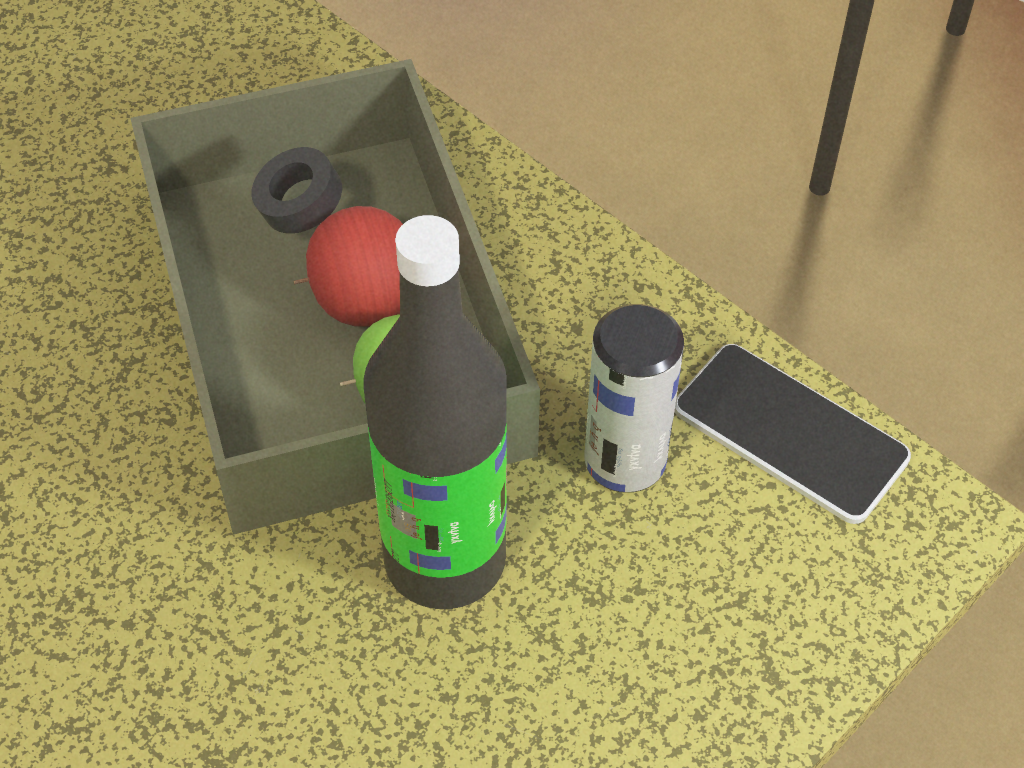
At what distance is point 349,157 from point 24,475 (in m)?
0.335

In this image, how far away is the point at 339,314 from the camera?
1104 millimetres

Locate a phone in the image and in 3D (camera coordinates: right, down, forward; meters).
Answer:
[793, 433], at (0.182, 0.032, 1.087)

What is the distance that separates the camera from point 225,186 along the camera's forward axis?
3.991ft

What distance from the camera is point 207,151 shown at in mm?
1194

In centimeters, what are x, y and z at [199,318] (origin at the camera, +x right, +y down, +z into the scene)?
(-21.3, -4.5, 114.6)

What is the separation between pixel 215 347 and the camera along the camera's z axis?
44.57 inches

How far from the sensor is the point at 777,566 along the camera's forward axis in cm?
104.0

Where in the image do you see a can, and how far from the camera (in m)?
(632, 396), 0.980 m

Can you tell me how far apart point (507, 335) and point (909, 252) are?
4.042 ft

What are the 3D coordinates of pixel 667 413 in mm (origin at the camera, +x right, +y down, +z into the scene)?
(93, 18, 1009)

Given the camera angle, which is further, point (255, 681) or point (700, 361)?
point (700, 361)

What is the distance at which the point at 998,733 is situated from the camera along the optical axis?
177.9cm

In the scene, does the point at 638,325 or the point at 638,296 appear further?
the point at 638,296

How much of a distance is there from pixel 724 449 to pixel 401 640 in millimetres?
246

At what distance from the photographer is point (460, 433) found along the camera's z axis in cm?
87.1

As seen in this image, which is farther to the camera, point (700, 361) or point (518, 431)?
point (700, 361)

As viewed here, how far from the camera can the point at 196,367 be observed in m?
1.033

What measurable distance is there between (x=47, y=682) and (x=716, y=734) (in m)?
0.394
